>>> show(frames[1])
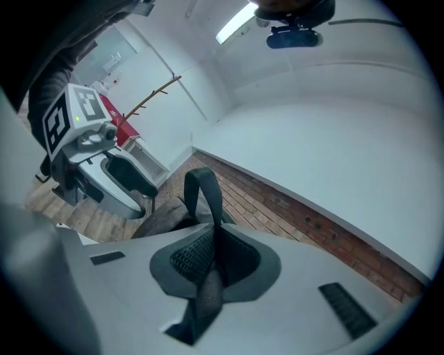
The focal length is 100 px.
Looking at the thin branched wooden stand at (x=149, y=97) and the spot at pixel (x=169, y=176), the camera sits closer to the thin branched wooden stand at (x=149, y=97).
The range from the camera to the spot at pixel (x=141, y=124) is 6 feet.
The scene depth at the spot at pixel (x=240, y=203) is 3 feet.
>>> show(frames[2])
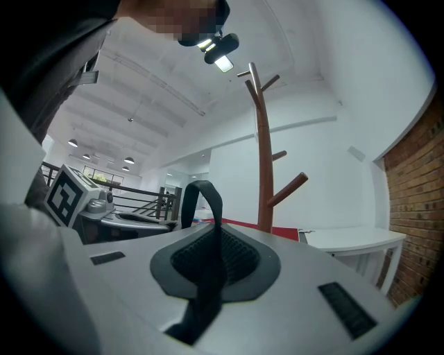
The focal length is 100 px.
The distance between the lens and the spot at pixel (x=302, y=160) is 4 feet.
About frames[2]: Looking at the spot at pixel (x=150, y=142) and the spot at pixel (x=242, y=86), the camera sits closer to the spot at pixel (x=242, y=86).
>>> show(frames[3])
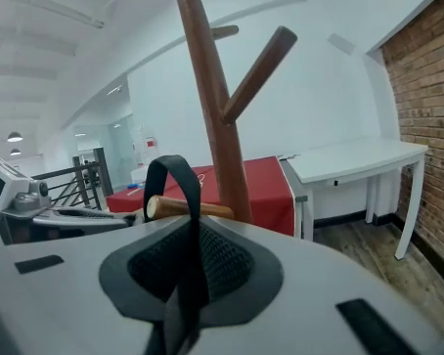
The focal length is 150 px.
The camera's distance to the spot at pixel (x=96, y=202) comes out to 7 feet.
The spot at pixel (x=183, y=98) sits 4 feet from the camera.
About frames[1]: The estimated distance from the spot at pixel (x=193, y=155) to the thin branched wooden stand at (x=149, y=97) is 5 feet.
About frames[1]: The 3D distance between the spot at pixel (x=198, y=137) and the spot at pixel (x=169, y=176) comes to 4 feet.
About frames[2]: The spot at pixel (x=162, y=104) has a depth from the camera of 8 feet.
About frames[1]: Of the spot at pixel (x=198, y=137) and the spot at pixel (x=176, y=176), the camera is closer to the spot at pixel (x=176, y=176).
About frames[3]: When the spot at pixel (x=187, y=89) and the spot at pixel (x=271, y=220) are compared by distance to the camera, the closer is the spot at pixel (x=271, y=220).
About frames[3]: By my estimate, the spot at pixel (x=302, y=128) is 4 feet from the camera.
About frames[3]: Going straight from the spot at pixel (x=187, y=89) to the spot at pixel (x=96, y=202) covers 8 feet.
